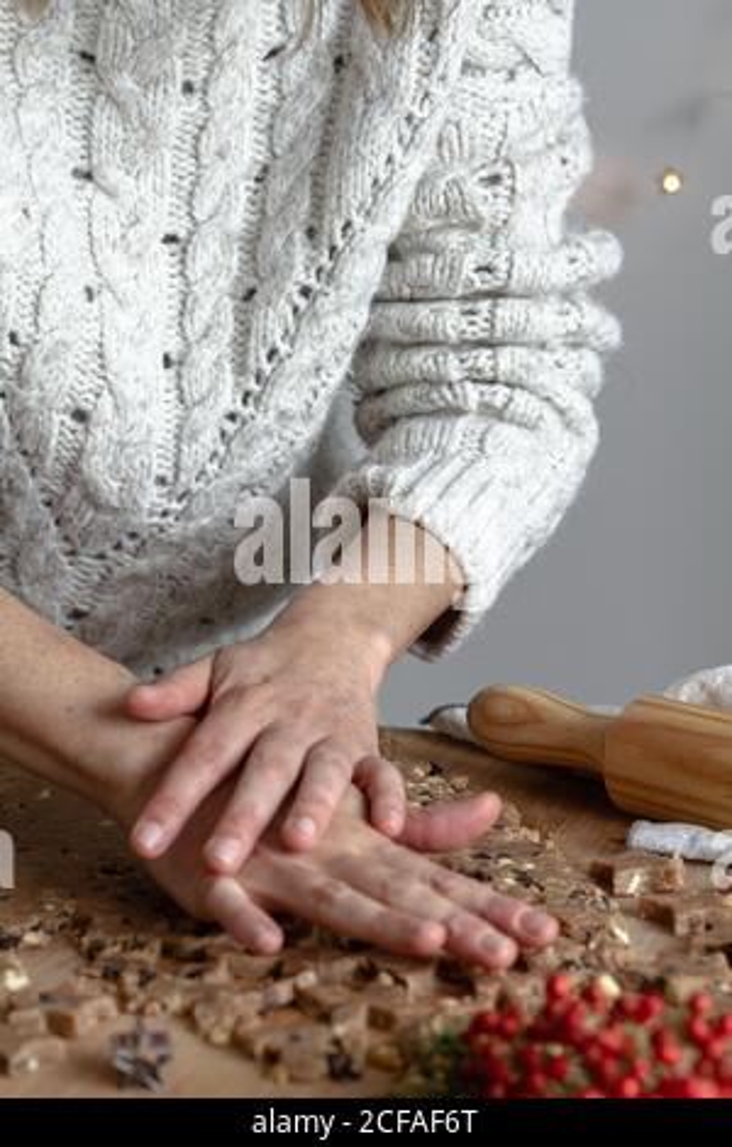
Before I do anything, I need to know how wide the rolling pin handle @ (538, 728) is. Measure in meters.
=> 0.032 m
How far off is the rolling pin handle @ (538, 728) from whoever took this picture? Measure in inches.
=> 47.6 in
